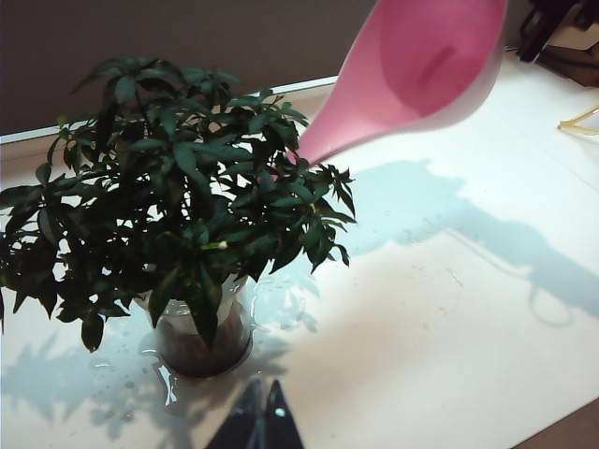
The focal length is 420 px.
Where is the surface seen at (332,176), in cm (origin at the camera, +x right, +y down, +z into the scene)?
(2.3, -4.4, 38.0)

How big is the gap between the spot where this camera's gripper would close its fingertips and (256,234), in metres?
0.15

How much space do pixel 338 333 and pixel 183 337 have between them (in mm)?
180

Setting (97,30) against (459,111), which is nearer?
(459,111)

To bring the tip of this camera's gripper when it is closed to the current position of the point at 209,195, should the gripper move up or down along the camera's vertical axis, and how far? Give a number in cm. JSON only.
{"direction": "up", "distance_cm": 5.4}

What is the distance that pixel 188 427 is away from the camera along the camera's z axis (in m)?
0.42

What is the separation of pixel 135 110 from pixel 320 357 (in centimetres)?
33.7

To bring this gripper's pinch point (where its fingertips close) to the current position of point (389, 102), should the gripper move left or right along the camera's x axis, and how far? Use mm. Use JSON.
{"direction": "right", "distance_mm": 91}

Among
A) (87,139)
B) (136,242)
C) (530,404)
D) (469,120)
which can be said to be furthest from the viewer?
(469,120)

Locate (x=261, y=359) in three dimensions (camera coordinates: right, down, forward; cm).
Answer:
(-5.1, 15.0, 47.4)

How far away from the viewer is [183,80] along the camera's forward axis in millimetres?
267

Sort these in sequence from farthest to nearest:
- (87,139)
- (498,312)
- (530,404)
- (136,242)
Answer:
(498,312)
(530,404)
(87,139)
(136,242)

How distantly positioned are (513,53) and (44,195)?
1099 mm

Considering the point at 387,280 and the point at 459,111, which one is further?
the point at 387,280

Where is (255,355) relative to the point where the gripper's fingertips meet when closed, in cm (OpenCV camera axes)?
(-5.0, 10.8, 38.1)

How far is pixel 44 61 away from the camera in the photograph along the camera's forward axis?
0.63 m

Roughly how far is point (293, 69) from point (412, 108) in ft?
1.50

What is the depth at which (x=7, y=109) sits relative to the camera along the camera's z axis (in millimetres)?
657

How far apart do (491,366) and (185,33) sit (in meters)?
0.65

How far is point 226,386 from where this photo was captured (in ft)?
1.48

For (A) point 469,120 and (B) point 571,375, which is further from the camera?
(A) point 469,120

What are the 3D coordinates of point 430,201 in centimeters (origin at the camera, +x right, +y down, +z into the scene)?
(19.3, -3.8, 66.6)

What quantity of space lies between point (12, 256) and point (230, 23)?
1.857ft

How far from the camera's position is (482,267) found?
58.0cm

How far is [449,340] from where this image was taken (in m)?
0.50

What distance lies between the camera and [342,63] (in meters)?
0.85

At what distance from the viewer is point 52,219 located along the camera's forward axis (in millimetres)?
256
